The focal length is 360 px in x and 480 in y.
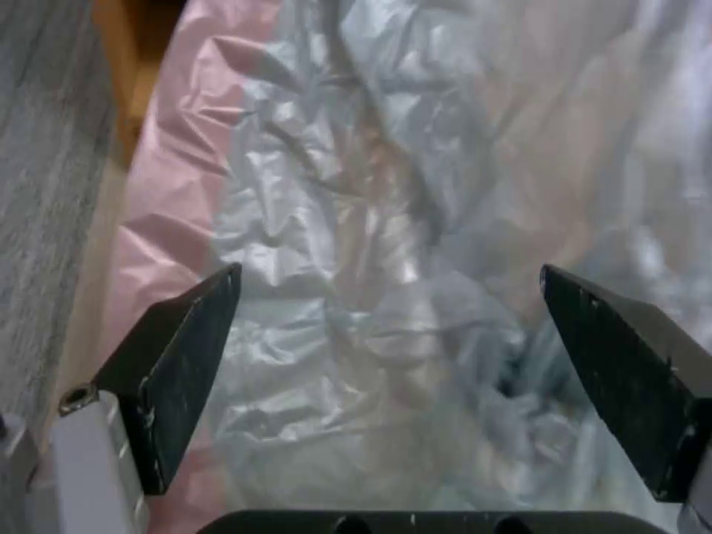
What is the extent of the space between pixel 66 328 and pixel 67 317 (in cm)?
1.0

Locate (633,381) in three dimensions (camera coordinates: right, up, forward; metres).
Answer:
(0.064, -0.020, 0.083)

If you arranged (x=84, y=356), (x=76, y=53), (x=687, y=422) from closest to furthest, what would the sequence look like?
(x=687, y=422), (x=84, y=356), (x=76, y=53)

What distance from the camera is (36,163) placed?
416mm

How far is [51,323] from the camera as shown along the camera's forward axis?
1.157ft

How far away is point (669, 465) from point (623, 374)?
0.054 ft

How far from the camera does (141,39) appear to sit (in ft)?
1.419

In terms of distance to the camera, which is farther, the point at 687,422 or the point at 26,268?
the point at 26,268

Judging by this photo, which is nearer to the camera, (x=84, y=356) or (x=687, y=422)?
(x=687, y=422)

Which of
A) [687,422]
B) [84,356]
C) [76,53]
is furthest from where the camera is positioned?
[76,53]

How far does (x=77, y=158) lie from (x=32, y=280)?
130 mm

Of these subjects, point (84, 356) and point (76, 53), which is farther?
point (76, 53)

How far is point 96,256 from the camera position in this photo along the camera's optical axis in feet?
1.285

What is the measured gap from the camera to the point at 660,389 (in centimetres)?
7.6

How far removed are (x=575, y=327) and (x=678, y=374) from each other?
31mm

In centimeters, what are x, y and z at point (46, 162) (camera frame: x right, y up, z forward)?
(-36.3, 9.3, 42.1)

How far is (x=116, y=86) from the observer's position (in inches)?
14.84

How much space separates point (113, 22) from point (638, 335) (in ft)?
1.429

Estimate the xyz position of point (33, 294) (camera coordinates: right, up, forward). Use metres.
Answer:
(-0.322, -0.020, 0.359)

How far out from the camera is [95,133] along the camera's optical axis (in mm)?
456

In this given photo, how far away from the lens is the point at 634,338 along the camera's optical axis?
8.3cm

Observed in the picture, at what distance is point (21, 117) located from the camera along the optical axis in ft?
1.425

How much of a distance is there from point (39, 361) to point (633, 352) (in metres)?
0.443
